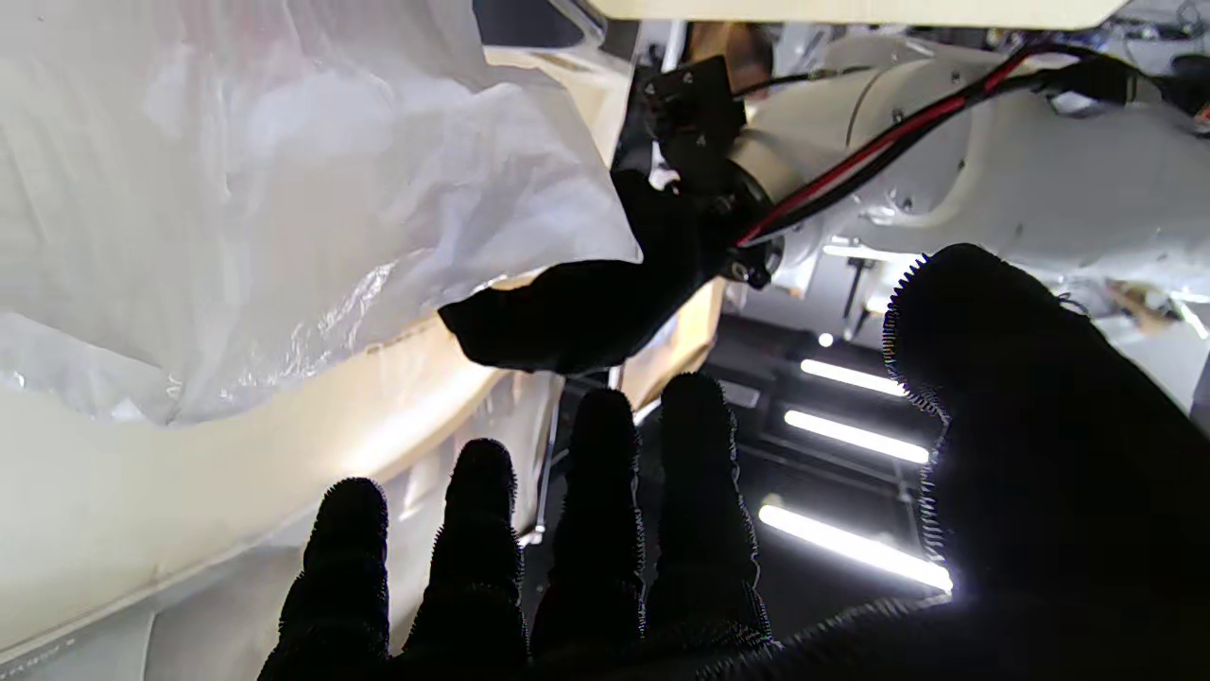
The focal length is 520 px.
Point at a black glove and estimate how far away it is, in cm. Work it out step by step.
Position in the image: (564, 324)
Opposite edges: (493, 365), (693, 210)
Size in pixels = √((693 - 493)² + (365 - 210)²) = 253 px
Real size ≈ 10.9 cm
Depth = focal length · real size / size in pixels = 520 · 10.9 / 253 = 22.4 cm
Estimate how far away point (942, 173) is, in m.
0.239
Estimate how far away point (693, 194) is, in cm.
25.1
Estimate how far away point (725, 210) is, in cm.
24.4
